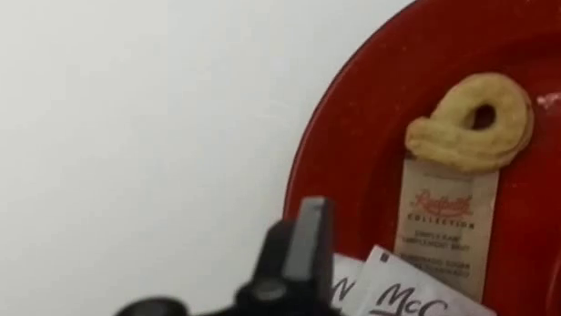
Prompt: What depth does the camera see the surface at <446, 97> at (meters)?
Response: 0.276 m

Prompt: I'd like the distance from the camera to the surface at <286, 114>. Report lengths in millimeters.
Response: 322 mm

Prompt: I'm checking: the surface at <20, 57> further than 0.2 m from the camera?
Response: yes

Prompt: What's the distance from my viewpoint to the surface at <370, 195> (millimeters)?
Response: 294 mm

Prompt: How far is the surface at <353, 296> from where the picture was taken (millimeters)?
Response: 288 mm

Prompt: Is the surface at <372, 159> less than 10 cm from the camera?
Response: no

